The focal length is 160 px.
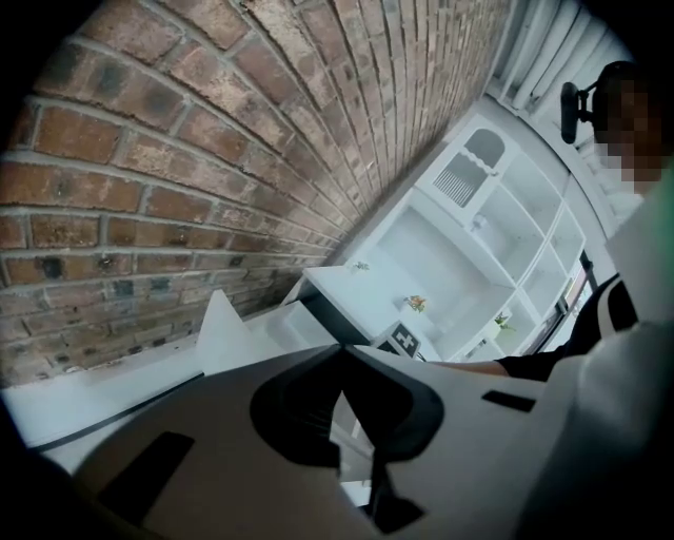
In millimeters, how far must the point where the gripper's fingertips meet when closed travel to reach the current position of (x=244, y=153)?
306

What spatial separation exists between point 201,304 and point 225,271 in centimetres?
12.8

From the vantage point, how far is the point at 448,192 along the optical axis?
0.59 m

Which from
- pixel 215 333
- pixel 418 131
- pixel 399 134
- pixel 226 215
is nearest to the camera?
pixel 215 333

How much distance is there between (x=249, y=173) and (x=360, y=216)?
0.68 meters

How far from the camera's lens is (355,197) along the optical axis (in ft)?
2.05

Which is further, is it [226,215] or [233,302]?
[233,302]

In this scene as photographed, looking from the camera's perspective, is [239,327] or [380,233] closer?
[239,327]

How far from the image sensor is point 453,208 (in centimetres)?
58.6

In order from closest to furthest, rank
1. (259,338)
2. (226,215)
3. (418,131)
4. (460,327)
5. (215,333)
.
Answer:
1. (215,333)
2. (226,215)
3. (259,338)
4. (418,131)
5. (460,327)

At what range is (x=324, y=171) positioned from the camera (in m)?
0.38

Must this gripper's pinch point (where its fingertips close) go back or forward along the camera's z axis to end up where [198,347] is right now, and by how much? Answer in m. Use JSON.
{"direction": "forward", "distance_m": 0.128}

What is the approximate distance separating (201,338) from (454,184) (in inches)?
39.22

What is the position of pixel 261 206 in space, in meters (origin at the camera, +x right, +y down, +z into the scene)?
(-0.169, -0.140, 0.317)

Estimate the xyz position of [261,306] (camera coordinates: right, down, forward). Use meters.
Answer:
(-0.363, 0.173, 0.698)

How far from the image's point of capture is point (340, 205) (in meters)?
0.58

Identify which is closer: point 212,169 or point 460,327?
point 212,169

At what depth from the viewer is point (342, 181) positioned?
1.561 ft

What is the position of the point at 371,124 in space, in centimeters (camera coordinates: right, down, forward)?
(8.9, -39.9, 34.5)

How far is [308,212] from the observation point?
18.35 inches

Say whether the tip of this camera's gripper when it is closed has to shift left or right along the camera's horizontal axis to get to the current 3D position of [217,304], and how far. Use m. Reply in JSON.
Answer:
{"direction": "left", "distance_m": 0.187}

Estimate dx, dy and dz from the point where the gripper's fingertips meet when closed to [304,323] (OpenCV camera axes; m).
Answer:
(-0.119, 0.122, 0.392)

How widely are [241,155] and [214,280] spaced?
0.999ft

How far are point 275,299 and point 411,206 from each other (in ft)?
3.04

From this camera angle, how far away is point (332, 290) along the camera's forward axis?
1.484ft

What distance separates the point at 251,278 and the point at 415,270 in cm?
86.3

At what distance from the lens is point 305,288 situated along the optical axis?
530 mm
